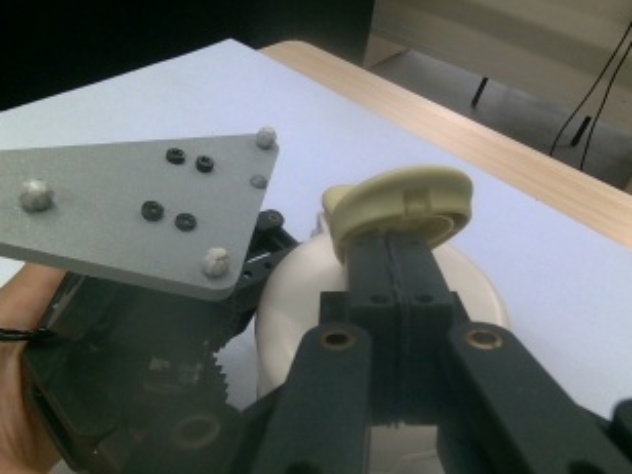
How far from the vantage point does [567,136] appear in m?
1.57

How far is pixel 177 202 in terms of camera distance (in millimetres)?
94

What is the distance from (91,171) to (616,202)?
430 mm

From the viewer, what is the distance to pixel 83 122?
0.40 meters

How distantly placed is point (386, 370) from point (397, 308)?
0.01 m

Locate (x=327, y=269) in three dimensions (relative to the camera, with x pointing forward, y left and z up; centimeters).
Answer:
(13.9, -0.4, -1.0)

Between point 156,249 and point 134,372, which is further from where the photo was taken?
point 134,372

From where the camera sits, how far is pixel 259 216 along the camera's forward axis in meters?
0.19

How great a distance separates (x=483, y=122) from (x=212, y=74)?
4.542ft

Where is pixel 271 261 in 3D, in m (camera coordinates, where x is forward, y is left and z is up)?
(0.167, 0.016, -0.009)

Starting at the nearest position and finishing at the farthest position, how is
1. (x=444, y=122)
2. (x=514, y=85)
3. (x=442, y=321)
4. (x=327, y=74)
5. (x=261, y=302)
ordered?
(x=442, y=321)
(x=261, y=302)
(x=444, y=122)
(x=327, y=74)
(x=514, y=85)

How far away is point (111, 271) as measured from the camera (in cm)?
7.8

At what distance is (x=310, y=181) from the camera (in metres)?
0.36

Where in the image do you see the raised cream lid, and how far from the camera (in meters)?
(407, 200), 0.101 meters

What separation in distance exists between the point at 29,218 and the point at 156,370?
0.05 m

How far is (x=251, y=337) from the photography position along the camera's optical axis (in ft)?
0.84

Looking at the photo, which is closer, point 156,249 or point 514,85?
point 156,249

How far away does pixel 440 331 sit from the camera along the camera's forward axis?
75 mm
